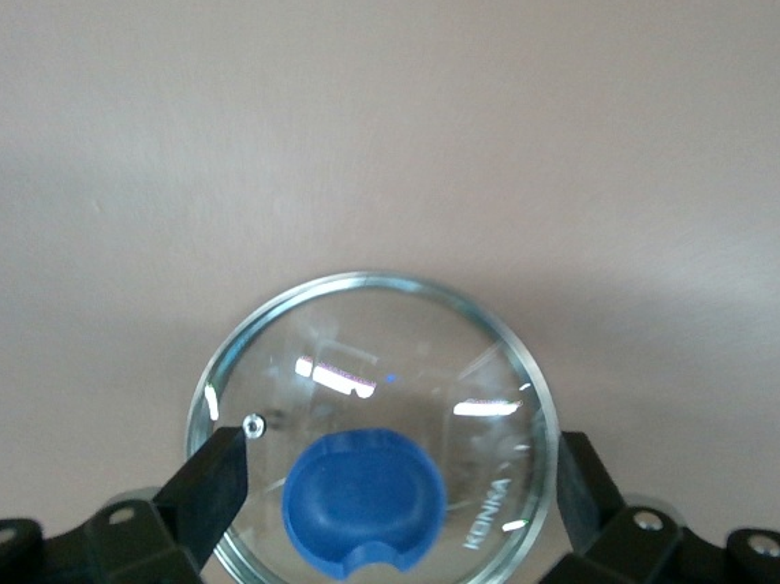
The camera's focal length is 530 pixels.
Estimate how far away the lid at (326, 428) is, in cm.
25.6
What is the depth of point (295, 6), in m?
0.249
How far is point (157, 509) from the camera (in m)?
0.111
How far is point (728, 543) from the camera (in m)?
0.098
